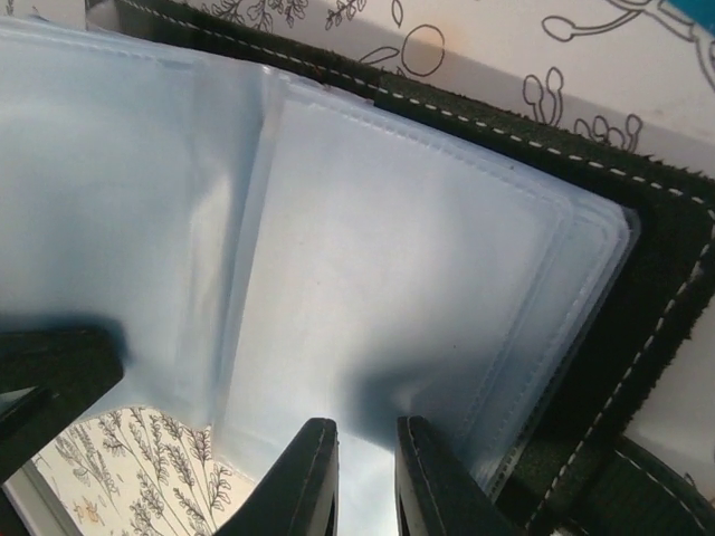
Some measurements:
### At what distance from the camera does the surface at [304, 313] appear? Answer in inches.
The distance from the camera to the surface at [304, 313] is 4 inches.

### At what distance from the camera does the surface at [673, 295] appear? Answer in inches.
The distance from the camera to the surface at [673, 295] is 3 inches.

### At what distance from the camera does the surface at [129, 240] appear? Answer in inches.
The distance from the camera to the surface at [129, 240] is 4 inches.

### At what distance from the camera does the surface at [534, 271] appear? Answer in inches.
The distance from the camera to the surface at [534, 271] is 3 inches.

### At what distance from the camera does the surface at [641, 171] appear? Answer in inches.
The distance from the camera to the surface at [641, 171] is 3 inches.

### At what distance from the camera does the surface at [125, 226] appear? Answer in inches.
The distance from the camera to the surface at [125, 226] is 4 inches.

